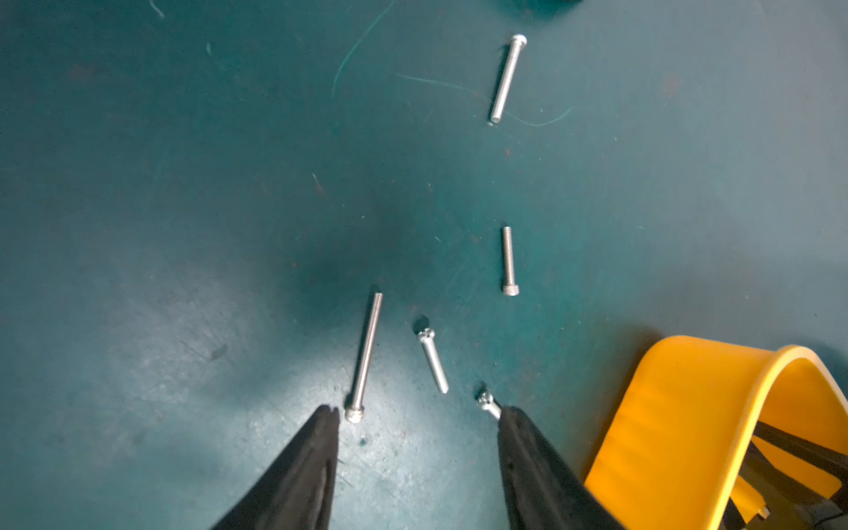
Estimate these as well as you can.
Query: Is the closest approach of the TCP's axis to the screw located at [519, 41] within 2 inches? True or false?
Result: False.
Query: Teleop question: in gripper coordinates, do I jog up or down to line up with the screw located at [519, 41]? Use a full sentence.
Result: To aim directly at the screw located at [519, 41], the end effector must shift, in its own frame, up.
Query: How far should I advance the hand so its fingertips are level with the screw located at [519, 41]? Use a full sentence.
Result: For the fingertips to be even with the screw located at [519, 41], the arm must advance 124 millimetres.
